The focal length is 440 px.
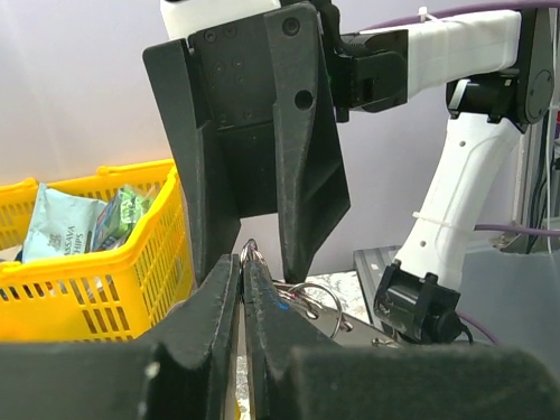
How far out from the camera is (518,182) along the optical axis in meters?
0.76

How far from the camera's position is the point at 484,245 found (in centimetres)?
80.6

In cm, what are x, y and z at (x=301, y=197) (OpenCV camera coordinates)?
(0.9, -0.5, 18.3)

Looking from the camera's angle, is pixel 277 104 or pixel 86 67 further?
pixel 86 67

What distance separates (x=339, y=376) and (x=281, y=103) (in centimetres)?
17.0

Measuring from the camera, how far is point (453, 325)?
19.76 inches

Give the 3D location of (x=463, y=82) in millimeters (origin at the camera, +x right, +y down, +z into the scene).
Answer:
(198, -139, 492)

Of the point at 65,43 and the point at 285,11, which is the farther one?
the point at 65,43

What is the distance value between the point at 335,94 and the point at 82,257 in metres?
0.33

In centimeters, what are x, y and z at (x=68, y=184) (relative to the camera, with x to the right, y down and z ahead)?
(-37.9, -4.6, 76.0)

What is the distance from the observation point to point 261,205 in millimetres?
242

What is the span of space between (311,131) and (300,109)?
0.02 m

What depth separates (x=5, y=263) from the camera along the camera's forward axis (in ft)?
1.57

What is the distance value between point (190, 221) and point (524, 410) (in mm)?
163

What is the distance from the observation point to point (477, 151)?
0.49 m

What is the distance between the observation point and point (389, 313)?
0.51m

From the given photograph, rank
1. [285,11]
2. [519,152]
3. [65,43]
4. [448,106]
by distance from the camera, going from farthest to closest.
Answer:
[519,152] → [65,43] → [448,106] → [285,11]

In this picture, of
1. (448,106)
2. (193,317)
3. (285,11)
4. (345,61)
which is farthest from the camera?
(448,106)

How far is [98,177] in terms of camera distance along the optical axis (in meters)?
0.75

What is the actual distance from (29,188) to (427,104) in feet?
2.32

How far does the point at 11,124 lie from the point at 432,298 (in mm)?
719

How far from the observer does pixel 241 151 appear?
0.23 metres

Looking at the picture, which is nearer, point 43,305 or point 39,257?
point 43,305
